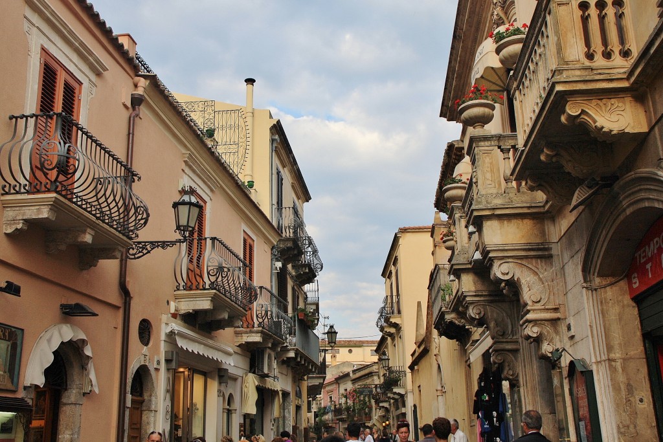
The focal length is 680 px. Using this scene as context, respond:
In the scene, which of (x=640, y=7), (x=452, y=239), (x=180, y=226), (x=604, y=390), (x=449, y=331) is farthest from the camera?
(x=449, y=331)

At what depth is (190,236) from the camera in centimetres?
1368

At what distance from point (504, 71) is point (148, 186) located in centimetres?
651

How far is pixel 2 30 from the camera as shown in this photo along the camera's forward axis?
8250 mm

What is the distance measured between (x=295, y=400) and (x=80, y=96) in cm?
1908

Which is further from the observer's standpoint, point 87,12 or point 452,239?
point 452,239

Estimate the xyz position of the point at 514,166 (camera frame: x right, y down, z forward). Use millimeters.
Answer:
(2003, -596, 7410)

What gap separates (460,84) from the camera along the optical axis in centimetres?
1695

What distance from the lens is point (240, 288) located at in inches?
576

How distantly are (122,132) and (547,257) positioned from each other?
7.07 m

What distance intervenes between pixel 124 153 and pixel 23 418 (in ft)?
15.4

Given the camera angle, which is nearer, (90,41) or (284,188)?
(90,41)

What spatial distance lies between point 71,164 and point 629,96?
723 cm

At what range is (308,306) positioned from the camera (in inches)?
1075

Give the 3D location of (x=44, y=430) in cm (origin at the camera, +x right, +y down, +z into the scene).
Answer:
(-389, 285, 919)

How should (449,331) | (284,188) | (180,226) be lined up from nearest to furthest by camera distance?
(180,226) < (449,331) < (284,188)

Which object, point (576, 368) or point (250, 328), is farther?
point (250, 328)

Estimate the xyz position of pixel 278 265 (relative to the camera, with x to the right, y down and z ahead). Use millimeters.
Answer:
(-1767, 1478, 22375)

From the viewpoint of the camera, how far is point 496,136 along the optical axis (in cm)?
970

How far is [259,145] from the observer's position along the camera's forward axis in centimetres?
2300

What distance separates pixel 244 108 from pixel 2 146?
50.8 feet

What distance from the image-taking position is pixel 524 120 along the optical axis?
298 inches

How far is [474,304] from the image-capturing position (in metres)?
11.2
